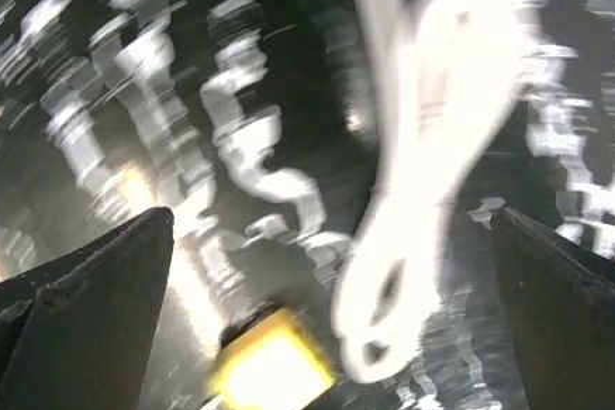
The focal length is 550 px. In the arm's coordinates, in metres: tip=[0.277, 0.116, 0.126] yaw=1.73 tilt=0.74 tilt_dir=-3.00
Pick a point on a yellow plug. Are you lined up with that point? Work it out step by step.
Yellow plug: at (268, 374)
Where the gripper would land if it went straight down: (330, 161)
Error right in the image: about -0.029 m
Error up in the image: about -0.095 m
Image right, in the arm's axes = (cos(yaw), sin(yaw)) = (cos(1.73), sin(1.73)) = (-0.159, 0.987)
Image up, in the arm's axes = (-sin(yaw), cos(yaw)) = (-0.987, -0.159)
Move = error right * image right + error up * image up = -0.029 * (-0.159, 0.987) + (-0.095) * (-0.987, -0.159) = (0.098, -0.014) m
Goal = tip + move = (0.277, 0.116) + (0.098, -0.014) = (0.375, 0.102) m
Distance to move = sqrt(0.098^2 + (-0.014)^2) = 0.099 m
Lined up (within 0.02 m)? 0.099 >= 0.02, so no
